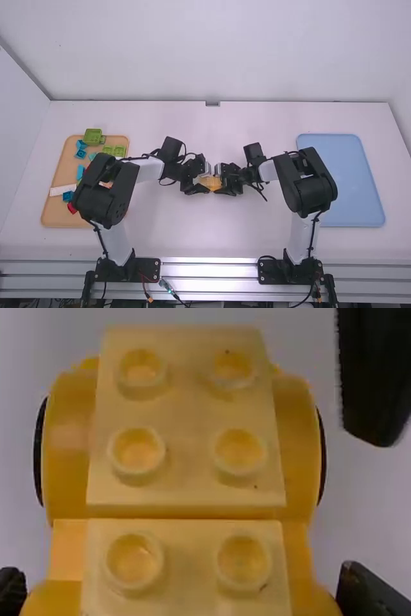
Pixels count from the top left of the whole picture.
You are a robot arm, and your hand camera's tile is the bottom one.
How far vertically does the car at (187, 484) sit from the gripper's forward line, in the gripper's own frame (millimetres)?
Nudge it 27 millimeters up.

